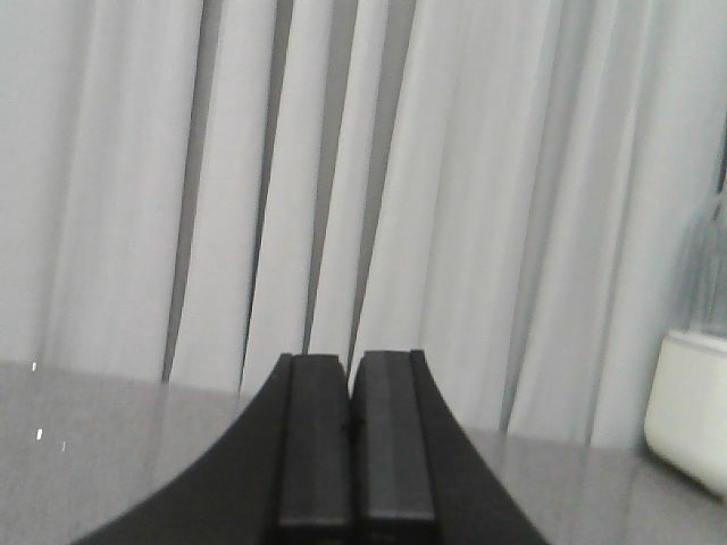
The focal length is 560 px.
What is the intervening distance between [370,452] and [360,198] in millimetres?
684

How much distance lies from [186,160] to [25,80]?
224 mm

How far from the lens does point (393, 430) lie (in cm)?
8.5

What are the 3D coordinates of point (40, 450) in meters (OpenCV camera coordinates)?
(-0.284, 0.183, 0.515)

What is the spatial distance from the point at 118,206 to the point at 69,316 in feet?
0.534

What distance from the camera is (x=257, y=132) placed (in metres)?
0.751

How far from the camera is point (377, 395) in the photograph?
92 millimetres

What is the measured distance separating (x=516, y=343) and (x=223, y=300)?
0.418 m

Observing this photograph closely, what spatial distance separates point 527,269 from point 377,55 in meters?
0.367

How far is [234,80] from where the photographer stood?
0.746m

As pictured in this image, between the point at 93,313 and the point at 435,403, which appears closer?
the point at 435,403

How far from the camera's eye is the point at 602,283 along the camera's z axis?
2.698 ft

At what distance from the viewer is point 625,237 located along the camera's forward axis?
0.819 metres

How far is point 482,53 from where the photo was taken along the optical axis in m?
0.795

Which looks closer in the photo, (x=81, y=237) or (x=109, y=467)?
(x=109, y=467)

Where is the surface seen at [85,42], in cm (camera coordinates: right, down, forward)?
(-35.6, -27.8, 75.5)

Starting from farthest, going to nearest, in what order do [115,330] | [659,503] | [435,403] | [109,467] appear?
[115,330] > [659,503] > [109,467] > [435,403]

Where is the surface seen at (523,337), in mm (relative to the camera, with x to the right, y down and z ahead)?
(246, 126, 807)

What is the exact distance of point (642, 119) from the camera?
0.829 meters

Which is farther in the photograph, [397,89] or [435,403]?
[397,89]

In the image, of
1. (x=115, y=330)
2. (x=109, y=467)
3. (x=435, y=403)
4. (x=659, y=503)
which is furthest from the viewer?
(x=115, y=330)

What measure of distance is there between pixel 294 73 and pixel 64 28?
30.9 centimetres

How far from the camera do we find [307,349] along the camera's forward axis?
77.3cm
